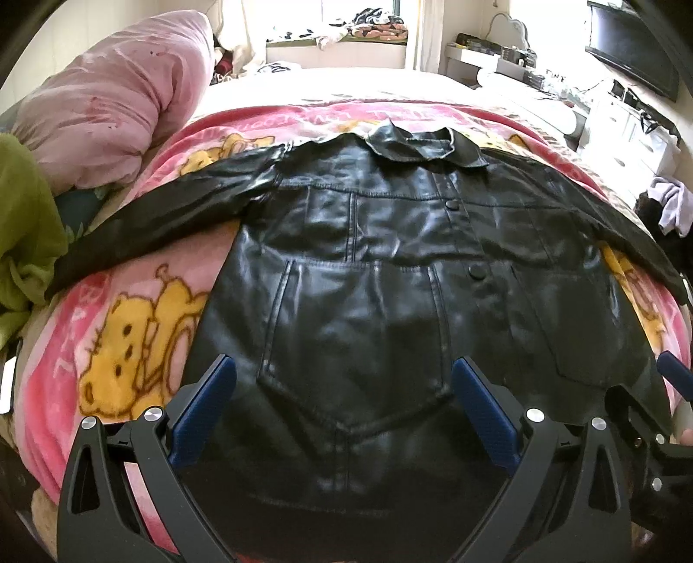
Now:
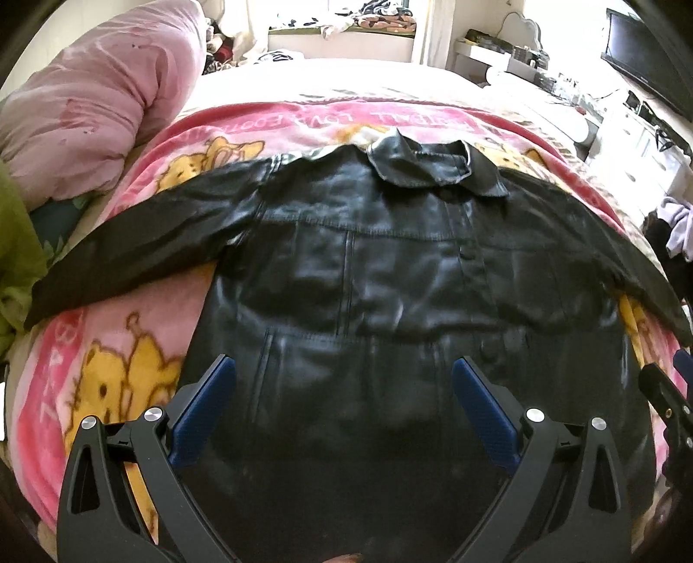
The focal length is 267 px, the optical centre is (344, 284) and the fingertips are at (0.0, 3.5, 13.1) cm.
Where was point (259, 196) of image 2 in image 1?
[276, 169]
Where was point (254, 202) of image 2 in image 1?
[272, 173]
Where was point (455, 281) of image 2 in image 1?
[443, 225]
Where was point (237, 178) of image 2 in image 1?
[255, 159]
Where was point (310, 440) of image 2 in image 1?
[326, 334]
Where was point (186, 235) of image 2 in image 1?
[213, 200]
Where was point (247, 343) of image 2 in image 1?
[270, 268]
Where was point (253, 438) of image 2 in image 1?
[274, 334]
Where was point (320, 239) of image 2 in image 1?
[329, 197]
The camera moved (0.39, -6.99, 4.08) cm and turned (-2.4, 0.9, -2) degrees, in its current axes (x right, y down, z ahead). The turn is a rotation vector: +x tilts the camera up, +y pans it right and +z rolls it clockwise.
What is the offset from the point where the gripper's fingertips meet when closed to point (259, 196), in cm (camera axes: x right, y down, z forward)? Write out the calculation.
In image 1: (276, 169)
Lens distortion: too large to triangulate
Depth by eye ≈ 26.4 cm
Right of the camera ≈ -9.1 cm
Down from the camera ≈ -9.4 cm
From the fingertips = (right, down, depth) - fingertips = (-9.1, -9.4, 26.4) - (0.0, 3.5, 13.1) = (-9.1, -12.9, 13.3) cm
Between the fingers? no
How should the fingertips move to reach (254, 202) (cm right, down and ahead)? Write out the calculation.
In image 1: (272, 173)
Lens distortion: too large to triangulate
Depth by eye ≈ 26.0 cm
Right of the camera ≈ -9.5 cm
Down from the camera ≈ -8.7 cm
From the fingertips = (right, down, depth) - fingertips = (-9.5, -8.7, 26.0) - (0.0, 3.5, 13.1) = (-9.5, -12.2, 12.9) cm
Between the fingers? no
